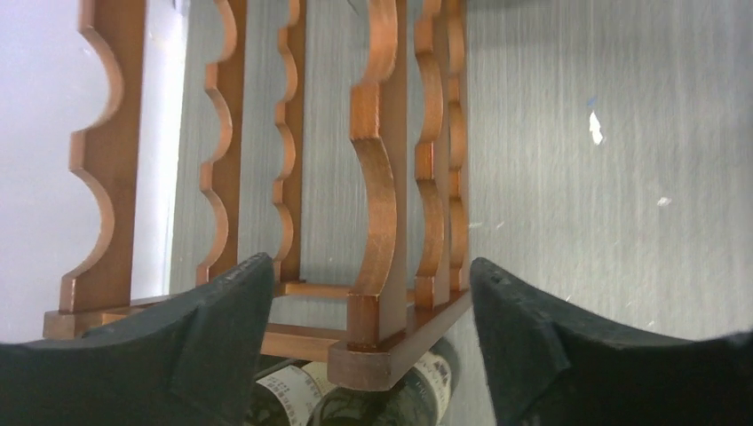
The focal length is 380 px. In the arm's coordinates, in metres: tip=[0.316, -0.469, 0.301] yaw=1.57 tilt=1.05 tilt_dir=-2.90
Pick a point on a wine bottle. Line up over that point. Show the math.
Wine bottle: at (411, 404)
Where the gripper would land: (397, 262)
Error right in the image ~ -0.024 m (measured parallel to the ground, though from here the point appears right of the landing spot)
Error up in the image ~ -0.096 m
Image right, in the arm's axes = (cos(yaw), sin(yaw)) = (cos(1.57), sin(1.57)) = (0.001, 1.000)
Image up, in the arm's axes = (-sin(yaw), cos(yaw)) = (-1.000, 0.001)
Move = error right * image right + error up * image up = -0.024 * (0.001, 1.000) + (-0.096) * (-1.000, 0.001) = (0.096, -0.024) m
New position = tip + move = (0.316, -0.469) + (0.096, -0.024) = (0.412, -0.493) m
Distance to move = sqrt(0.096**2 + (-0.024)**2) = 0.099 m
Lined up before moving (within 0.02 m)? 0.099 >= 0.02, so no
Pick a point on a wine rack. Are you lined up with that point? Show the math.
Wine rack: at (400, 319)
Where the gripper would land: (397, 262)
Error right in the image ~ -0.006 m
Error up in the image ~ -0.029 m
Image right, in the arm's axes = (cos(yaw), sin(yaw)) = (cos(1.57), sin(1.57)) = (0.001, 1.000)
Image up, in the arm's axes = (-sin(yaw), cos(yaw)) = (-1.000, 0.001)
Move = error right * image right + error up * image up = -0.006 * (0.001, 1.000) + (-0.029) * (-1.000, 0.001) = (0.029, -0.006) m
New position = tip + move = (0.316, -0.469) + (0.029, -0.006) = (0.345, -0.475) m
Distance to move = sqrt(0.029**2 + (-0.006)**2) = 0.030 m
Lined up (within 0.02 m)? 0.030 >= 0.02, so no
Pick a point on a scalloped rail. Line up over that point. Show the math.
Scalloped rail: at (225, 71)
Where the gripper would land: (397, 262)
Error right in the image ~ -0.202 m
Error up in the image ~ 0.180 m
Image right, in the arm's axes = (cos(yaw), sin(yaw)) = (cos(1.57), sin(1.57)) = (0.001, 1.000)
Image up, in the arm's axes = (-sin(yaw), cos(yaw)) = (-1.000, 0.001)
Move = error right * image right + error up * image up = -0.202 * (0.001, 1.000) + 0.180 * (-1.000, 0.001) = (-0.180, -0.202) m
New position = tip + move = (0.316, -0.469) + (-0.180, -0.202) = (0.136, -0.671) m
Distance to move = sqrt((-0.180)**2 + (-0.202)**2) = 0.271 m
Lined up before moving (within 0.02 m)? 0.271 >= 0.02, so no
